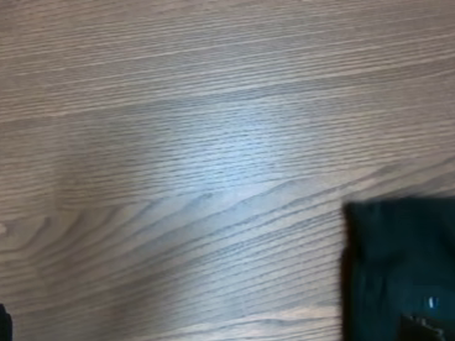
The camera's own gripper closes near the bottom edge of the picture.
**Measure the gap from the fingertips to the dark fabric at x=454, y=256.
A. 7.8 in B. 15.1 in C. 4.0 in D. 2.1 in**
B. 15.1 in

